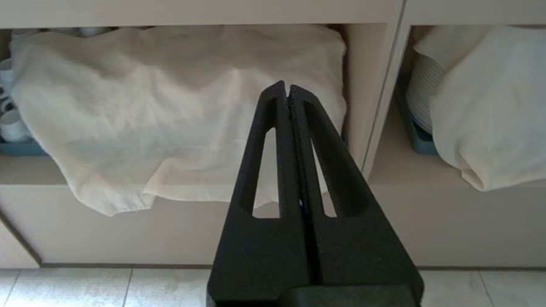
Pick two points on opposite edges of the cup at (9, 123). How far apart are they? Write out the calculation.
Real size ≈ 7.0 cm
Edge pixels: (4, 113), (19, 142)
Size in the image = √((19 − 4)² + (142 − 113)²) = 33 px
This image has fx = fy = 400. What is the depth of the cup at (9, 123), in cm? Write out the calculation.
Depth = focal length × real size ÷ size in the image = 400 × 7.0 ÷ 33 = 84.8 cm
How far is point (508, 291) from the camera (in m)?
1.055
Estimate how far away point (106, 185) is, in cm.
84.9
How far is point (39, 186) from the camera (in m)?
0.856
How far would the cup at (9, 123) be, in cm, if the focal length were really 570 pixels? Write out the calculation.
Depth = focal length × real size ÷ size in the image = 570 × 7.0 ÷ 33 = 120.9 cm
